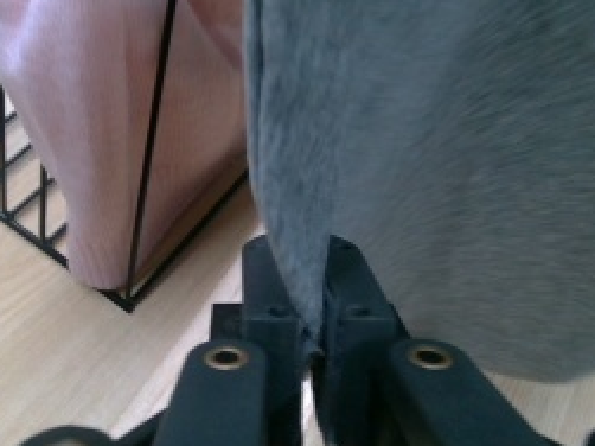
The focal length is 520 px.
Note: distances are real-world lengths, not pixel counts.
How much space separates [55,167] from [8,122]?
0.164m

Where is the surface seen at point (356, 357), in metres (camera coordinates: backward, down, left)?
(-0.078, 0.020, -0.009)

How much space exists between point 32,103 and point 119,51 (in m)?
0.037

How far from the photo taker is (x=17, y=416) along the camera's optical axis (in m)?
0.220

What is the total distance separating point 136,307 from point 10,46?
0.138 metres

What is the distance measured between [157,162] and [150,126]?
23 mm

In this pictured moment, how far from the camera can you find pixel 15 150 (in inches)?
12.06

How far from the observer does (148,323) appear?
25.0 cm

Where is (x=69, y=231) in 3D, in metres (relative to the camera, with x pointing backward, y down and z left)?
(-0.225, 0.004, 0.104)

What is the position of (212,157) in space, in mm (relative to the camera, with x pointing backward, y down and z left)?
(-260, -33, 44)

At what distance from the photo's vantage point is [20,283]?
0.844ft

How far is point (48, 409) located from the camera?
223 mm

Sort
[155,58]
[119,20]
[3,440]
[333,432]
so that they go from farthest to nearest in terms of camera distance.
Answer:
1. [3,440]
2. [155,58]
3. [119,20]
4. [333,432]

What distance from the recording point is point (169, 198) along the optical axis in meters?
0.247

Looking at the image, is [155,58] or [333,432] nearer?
[333,432]

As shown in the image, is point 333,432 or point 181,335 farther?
point 181,335

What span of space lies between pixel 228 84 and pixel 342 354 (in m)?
0.184

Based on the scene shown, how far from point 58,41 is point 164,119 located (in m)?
0.063

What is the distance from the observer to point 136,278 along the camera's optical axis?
0.263 m

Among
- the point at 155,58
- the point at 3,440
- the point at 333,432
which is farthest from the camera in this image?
the point at 3,440

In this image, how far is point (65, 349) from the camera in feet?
0.785

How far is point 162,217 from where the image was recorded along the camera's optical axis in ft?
0.822
